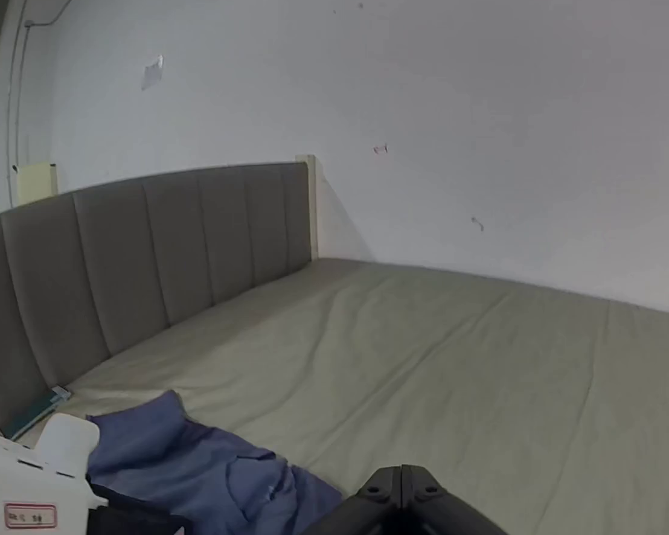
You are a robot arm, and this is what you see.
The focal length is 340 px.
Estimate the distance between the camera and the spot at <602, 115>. 0.712 meters
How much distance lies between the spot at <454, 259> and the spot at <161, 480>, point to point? 0.980 meters
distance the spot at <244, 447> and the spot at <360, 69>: 1.142 meters
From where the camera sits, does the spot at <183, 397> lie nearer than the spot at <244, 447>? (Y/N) N
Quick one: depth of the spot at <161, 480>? 0.320 meters
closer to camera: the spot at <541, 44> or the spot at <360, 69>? The spot at <541, 44>
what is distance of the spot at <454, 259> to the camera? 1.053 meters
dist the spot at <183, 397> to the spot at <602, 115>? 1.190 meters
